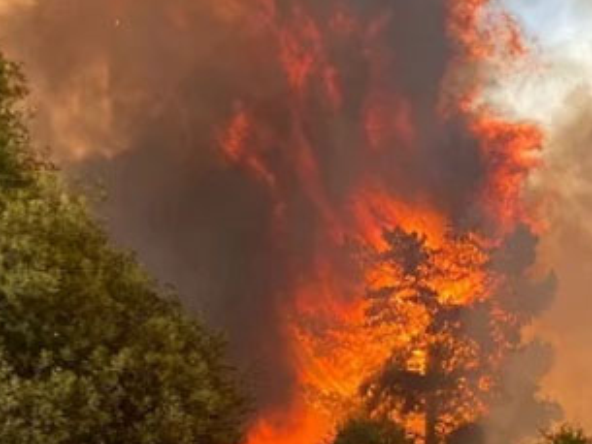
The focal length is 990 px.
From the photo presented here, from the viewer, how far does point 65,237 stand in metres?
17.0

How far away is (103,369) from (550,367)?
54832 millimetres

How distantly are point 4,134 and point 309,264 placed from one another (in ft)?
190

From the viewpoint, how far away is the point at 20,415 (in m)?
15.4

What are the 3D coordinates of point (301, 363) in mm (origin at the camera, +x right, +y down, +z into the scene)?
(433, 10103, 70126)

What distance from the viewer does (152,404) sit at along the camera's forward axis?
17741 mm

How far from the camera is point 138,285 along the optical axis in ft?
64.2

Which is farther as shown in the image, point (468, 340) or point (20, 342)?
point (468, 340)

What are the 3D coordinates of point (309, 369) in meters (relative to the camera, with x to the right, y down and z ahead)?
(0.98, 10.42, 69.47)

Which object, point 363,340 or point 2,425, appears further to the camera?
point 363,340

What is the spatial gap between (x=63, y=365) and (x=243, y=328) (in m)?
58.9

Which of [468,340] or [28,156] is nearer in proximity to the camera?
[28,156]

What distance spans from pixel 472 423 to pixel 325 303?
49.8ft

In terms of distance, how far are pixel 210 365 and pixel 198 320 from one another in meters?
1.15

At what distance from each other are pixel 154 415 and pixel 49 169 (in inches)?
204

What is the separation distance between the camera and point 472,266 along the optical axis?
218 feet

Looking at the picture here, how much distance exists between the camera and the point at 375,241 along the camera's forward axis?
7128 cm

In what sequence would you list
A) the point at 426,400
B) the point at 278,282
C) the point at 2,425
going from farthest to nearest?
1. the point at 278,282
2. the point at 426,400
3. the point at 2,425

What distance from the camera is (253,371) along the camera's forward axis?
23.8 metres

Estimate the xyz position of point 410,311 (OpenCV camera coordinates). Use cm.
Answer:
(754, 589, 6478)

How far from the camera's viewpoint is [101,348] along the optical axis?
16.6m

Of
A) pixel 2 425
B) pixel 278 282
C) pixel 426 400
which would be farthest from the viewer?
pixel 278 282

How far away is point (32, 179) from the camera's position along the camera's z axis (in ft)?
58.8
